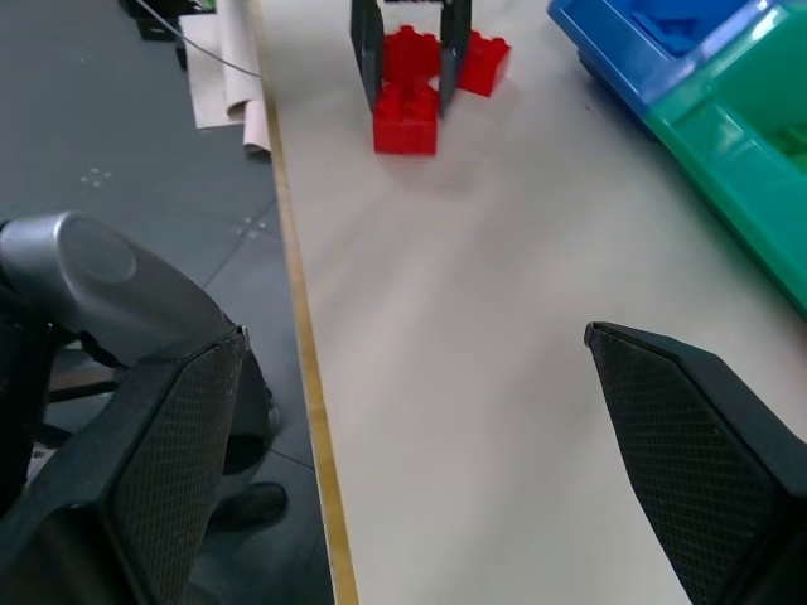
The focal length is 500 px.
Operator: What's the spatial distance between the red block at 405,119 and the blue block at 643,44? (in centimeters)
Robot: I'd say 13.0 cm.
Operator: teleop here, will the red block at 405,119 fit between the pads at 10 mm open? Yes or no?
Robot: no
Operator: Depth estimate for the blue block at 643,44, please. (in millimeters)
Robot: 255 mm.
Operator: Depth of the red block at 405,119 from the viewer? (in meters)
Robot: I'd estimate 0.250 m.
